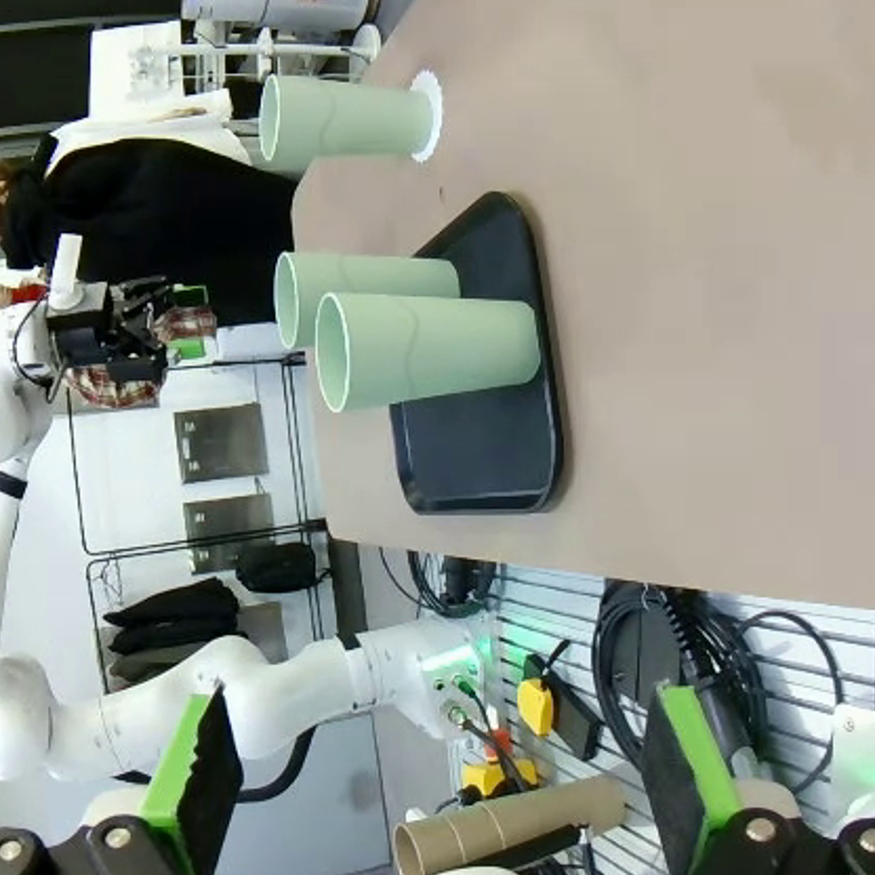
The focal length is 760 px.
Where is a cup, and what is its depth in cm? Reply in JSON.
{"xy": [390, 348], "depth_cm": 51.3}
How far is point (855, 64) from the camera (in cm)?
27.2
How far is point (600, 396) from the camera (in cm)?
51.2
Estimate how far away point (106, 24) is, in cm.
375.1
